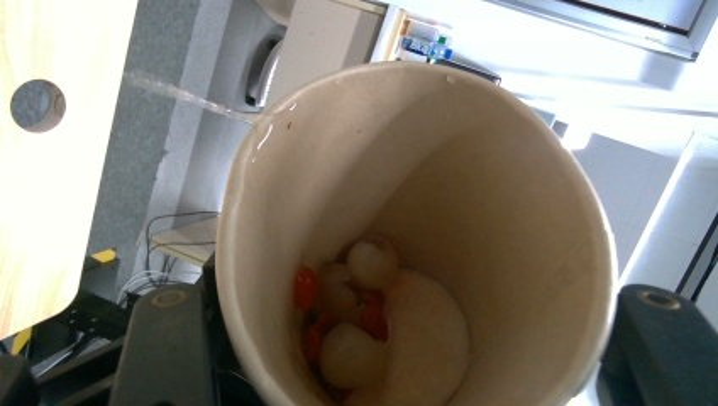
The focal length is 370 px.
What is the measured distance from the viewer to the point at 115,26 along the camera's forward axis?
0.380 m

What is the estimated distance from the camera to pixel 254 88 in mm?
1955

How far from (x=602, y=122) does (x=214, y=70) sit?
6.123 ft

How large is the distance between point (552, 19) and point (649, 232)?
4.558 feet

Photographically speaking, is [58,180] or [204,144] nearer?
[58,180]

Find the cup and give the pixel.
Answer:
[474,193]

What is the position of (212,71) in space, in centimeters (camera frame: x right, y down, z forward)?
(-62.2, -56.8, 157.3)

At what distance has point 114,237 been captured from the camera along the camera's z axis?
1.373m

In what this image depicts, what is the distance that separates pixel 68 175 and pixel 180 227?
1.481m

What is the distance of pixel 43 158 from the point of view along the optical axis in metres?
0.354

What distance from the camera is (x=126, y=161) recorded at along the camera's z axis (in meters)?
1.294

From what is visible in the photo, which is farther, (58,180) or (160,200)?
(160,200)

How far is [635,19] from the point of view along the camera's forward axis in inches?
55.62

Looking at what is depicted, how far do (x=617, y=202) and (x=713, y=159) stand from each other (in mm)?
475

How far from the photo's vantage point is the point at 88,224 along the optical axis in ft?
1.423

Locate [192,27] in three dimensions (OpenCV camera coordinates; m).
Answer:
(-0.618, -0.660, 1.367)

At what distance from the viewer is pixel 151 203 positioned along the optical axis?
1.502 m

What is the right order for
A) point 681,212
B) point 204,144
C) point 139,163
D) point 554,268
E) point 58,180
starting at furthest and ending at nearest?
1. point 681,212
2. point 204,144
3. point 139,163
4. point 58,180
5. point 554,268
